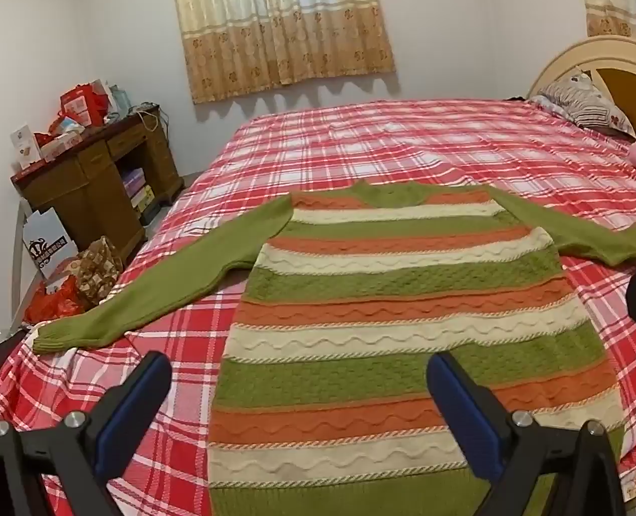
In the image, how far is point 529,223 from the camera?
38.4 cm

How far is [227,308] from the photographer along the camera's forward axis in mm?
343

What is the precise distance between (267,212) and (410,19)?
2229 mm

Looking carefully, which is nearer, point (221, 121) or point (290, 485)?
point (290, 485)

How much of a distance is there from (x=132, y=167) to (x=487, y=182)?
2.182 meters

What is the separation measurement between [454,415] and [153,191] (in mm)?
2386

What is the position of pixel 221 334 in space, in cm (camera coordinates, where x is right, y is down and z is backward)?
(-10.3, 8.3, -31.4)

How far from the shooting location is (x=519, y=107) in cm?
119.7

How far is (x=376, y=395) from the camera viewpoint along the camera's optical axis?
0.242 meters

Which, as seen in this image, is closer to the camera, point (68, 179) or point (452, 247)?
point (452, 247)

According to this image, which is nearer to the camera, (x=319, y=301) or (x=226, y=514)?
(x=226, y=514)

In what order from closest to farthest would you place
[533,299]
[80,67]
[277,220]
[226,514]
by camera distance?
[226,514] → [533,299] → [277,220] → [80,67]

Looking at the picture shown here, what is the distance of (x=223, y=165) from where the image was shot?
2.692 feet

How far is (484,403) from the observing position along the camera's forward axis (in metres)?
0.074

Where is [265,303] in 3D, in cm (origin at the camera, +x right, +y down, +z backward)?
(-5.9, 5.1, -33.5)

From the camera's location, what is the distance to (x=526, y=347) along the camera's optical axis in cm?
24.7

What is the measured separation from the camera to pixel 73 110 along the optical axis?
4.666ft

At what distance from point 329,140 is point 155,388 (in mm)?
876

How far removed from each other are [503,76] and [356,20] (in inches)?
48.51

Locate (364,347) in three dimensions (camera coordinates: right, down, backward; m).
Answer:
(0.046, 0.085, -0.283)

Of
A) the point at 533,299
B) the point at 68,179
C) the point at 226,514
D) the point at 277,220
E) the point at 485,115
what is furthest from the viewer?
the point at 68,179

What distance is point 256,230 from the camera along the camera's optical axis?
0.457 meters

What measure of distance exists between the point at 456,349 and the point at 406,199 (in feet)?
0.995
